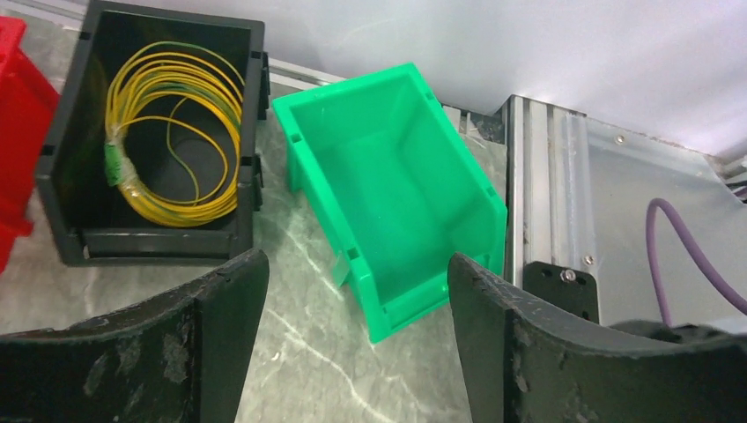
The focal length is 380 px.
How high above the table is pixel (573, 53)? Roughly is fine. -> 69 millimetres
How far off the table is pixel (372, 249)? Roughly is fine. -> 0 millimetres
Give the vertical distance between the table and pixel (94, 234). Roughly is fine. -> 43 millimetres
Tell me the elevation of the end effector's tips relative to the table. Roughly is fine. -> 161 millimetres
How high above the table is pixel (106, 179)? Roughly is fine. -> 26 millimetres
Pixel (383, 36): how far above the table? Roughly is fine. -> 29 millimetres
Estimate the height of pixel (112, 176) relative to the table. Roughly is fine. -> 37 millimetres
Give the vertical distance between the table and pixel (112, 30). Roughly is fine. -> 68 millimetres
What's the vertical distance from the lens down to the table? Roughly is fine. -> 304 millimetres
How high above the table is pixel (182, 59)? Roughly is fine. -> 42 millimetres
